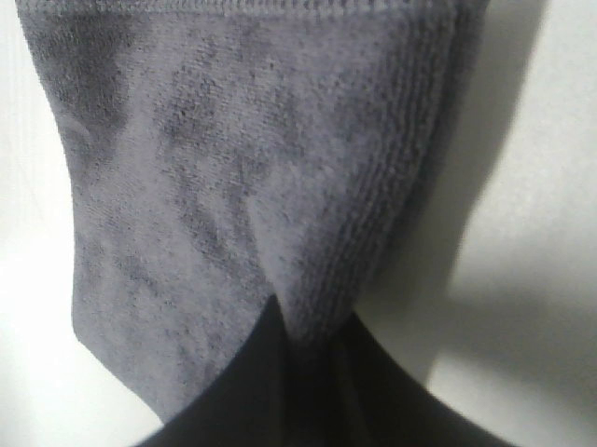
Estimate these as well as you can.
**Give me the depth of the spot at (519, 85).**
0.085 m

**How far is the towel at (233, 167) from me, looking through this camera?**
0.116 m

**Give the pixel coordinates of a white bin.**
I don't see the white bin anywhere in the frame.

